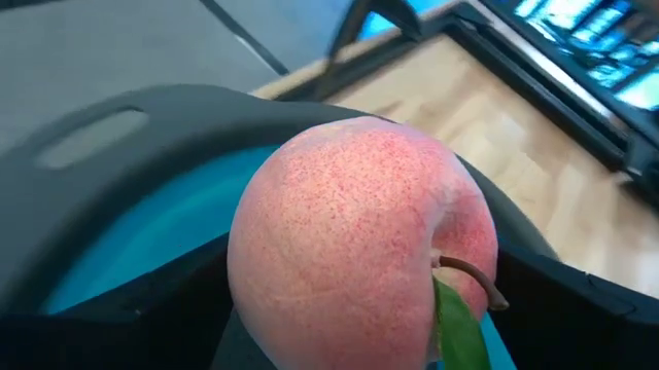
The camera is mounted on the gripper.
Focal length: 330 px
**Question:** Is the point at column 556, row 70 more remote from the camera than the point at column 463, row 215?
**Answer:** yes

**Question:** What margin of depth does the point at column 633, row 217 have over the point at column 238, row 238? Reply in plain English.
**Answer:** 329 millimeters, approximately.

**Question:** In terms of distance to the camera, which is greater: the point at column 412, row 348 or the point at column 500, row 65? Reply in plain English.
**Answer:** The point at column 500, row 65.

**Question:** Where along the depth axis is the point at column 28, row 303, counting from the camera? Reply in plain English.
**Answer:** It's roughly 85 millimeters from the lens.

